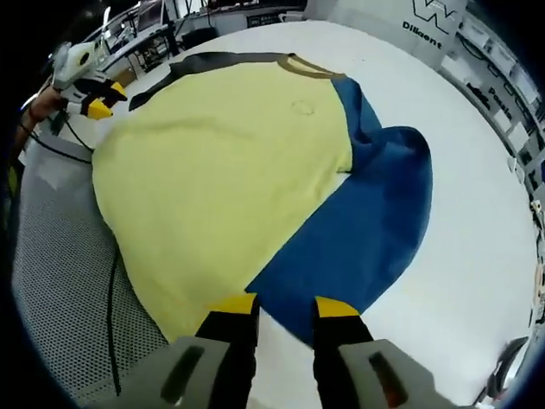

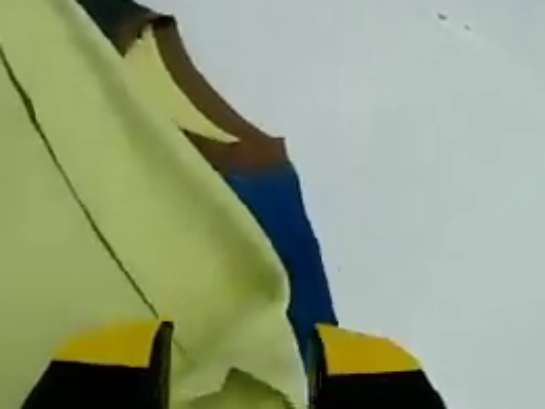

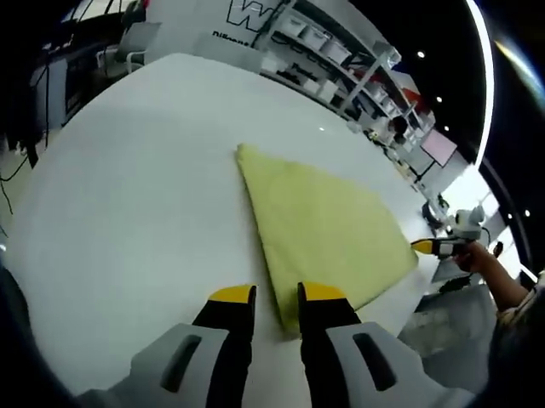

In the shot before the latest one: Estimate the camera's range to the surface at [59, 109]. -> I'd estimate 21.3cm.
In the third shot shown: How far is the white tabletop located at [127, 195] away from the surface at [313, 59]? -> Roughly 307.7cm.
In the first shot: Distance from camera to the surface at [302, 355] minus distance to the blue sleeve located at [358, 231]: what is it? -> Approximately -3.7cm.
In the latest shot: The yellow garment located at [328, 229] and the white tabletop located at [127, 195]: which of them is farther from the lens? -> The yellow garment is further.
